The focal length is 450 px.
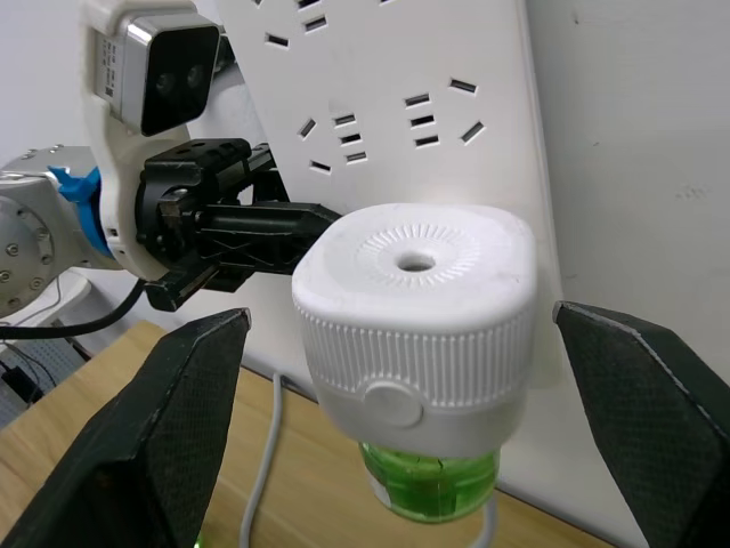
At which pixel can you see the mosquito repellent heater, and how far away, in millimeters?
(416, 331), 88 millimeters

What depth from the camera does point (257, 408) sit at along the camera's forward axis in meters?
0.435

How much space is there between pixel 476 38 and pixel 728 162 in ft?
0.286

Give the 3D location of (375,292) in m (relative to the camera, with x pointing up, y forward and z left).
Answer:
(-0.004, 0.096, -0.002)

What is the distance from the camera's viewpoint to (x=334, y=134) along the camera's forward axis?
0.481 ft

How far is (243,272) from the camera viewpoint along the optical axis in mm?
181

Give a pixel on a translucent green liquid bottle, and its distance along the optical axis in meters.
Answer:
(428, 485), 0.124 meters

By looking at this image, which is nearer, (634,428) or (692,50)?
(634,428)

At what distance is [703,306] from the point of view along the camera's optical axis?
0.526 feet

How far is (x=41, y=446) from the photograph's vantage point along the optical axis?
19.26 inches

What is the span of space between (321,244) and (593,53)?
0.099m

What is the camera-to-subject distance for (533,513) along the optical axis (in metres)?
0.310

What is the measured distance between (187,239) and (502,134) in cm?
12.3

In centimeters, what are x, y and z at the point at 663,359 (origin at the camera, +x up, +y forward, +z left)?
(-1.3, 6.9, -4.7)

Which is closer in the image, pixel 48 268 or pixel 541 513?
pixel 48 268

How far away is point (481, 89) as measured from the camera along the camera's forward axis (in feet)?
0.388

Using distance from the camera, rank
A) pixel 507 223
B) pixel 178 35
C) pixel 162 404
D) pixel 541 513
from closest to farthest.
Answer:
pixel 162 404, pixel 507 223, pixel 178 35, pixel 541 513

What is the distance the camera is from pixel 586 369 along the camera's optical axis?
0.088 m

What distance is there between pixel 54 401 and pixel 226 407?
0.596 metres
